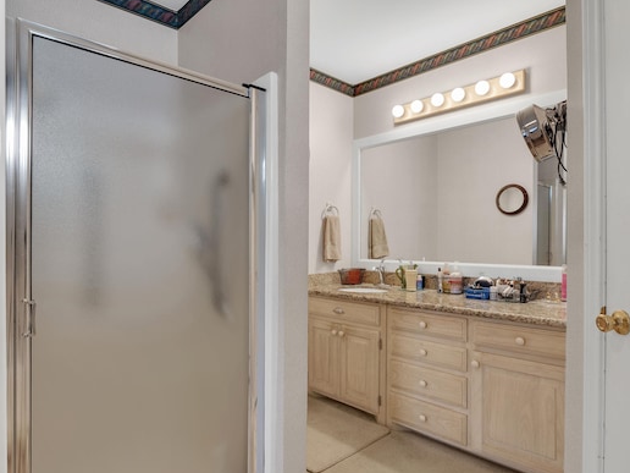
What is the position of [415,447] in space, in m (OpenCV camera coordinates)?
(0.58, 1.21, 2.22)

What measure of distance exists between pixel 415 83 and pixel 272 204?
2011 millimetres

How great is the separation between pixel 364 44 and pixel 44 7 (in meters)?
1.86

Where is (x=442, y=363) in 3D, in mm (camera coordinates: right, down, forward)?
(703, 699, 2141)

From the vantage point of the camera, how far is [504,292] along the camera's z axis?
2.32 meters

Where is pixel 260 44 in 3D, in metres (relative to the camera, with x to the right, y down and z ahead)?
(-0.23, -0.82, 1.69)

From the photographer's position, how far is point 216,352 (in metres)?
1.50

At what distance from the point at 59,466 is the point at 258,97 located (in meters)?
1.43

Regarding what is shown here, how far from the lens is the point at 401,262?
313 centimetres

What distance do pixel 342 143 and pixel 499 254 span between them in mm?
1576

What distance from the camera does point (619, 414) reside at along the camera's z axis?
1.09m

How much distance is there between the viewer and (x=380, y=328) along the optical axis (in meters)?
2.43

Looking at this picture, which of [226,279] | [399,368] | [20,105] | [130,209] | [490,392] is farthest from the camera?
[399,368]

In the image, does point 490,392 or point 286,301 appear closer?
point 286,301

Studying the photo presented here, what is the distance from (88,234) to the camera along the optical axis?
3.95ft

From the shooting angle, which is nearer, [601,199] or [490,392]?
[601,199]

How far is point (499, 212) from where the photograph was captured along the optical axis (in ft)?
8.62

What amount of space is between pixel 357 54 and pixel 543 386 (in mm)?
2418

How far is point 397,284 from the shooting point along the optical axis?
3.09 meters

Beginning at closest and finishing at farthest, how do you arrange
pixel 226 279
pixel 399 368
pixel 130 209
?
1. pixel 130 209
2. pixel 226 279
3. pixel 399 368

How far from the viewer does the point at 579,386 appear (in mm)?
1195

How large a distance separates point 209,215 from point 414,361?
1.49 meters
